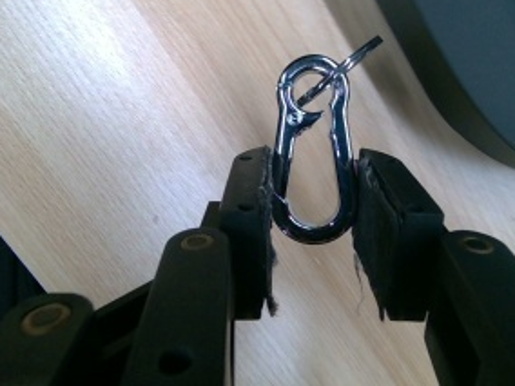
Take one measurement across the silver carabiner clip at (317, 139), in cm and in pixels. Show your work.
True size ≈ 4.3 cm
Opposite edges: (302, 241), (330, 58)
Size in pixels = √((330 − 302)² + (241 − 58)²) = 185 px
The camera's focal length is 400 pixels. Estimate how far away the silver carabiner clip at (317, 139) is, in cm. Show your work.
Depth = focal length × true size ÷ size in pixels = 400 × 4.3 ÷ 185 = 9.3 cm
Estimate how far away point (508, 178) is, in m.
0.150
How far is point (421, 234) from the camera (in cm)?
7.3
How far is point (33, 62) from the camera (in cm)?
13.8
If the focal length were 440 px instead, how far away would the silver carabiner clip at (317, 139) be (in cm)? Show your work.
Depth = focal length × true size ÷ size in pixels = 440 × 4.3 ÷ 185 = 10.2 cm
